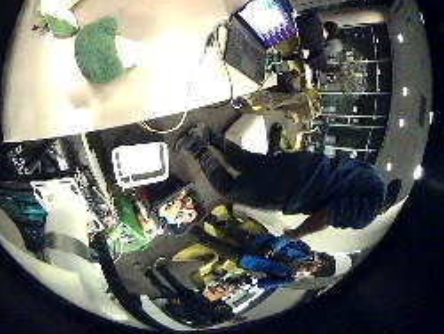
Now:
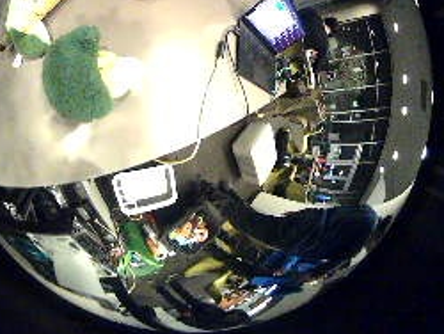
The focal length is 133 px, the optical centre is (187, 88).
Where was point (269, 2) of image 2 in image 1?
[259, 1]
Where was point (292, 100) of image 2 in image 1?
[285, 95]
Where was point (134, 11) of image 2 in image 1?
[140, 6]
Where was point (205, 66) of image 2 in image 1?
[195, 52]
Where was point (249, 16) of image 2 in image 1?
[241, 13]
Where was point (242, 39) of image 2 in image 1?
[232, 33]
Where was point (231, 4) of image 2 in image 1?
[227, 2]
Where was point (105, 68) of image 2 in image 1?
[120, 47]
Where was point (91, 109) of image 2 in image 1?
[109, 73]
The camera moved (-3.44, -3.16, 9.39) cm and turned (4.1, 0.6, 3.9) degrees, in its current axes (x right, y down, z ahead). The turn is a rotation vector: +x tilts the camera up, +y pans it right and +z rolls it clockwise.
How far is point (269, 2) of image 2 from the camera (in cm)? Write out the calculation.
Match in image 1: (259, 1)
Lens distortion: too large to triangulate
Depth by eye ≈ 42.0 cm
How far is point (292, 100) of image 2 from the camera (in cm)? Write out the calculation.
Match in image 1: (285, 95)
Lens distortion: too large to triangulate
Depth by eye ≈ 116.9 cm
